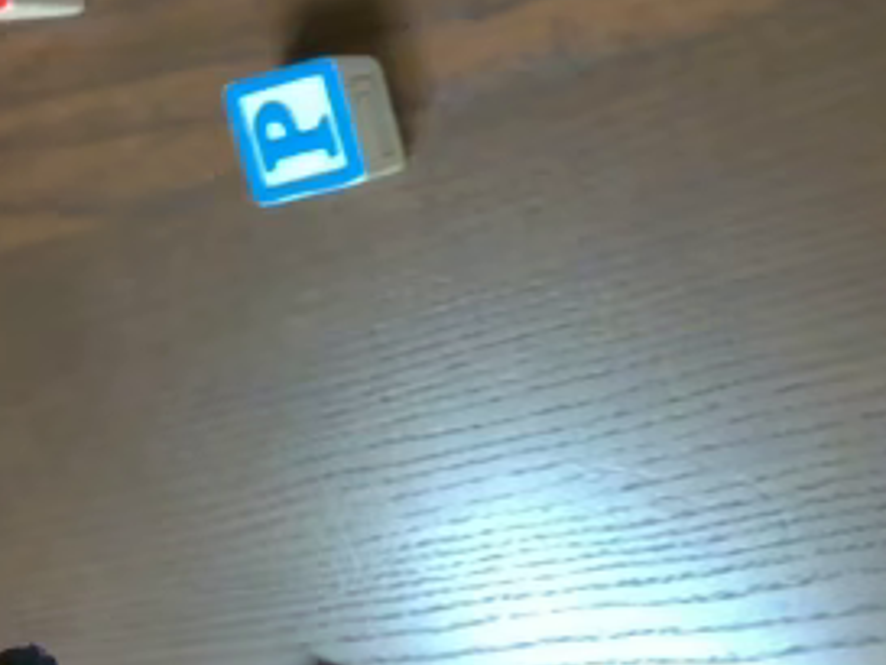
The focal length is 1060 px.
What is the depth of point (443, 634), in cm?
31.2
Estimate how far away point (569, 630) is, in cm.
30.4
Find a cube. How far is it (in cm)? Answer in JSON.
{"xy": [313, 118], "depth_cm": 24.6}
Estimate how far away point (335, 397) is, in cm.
29.8
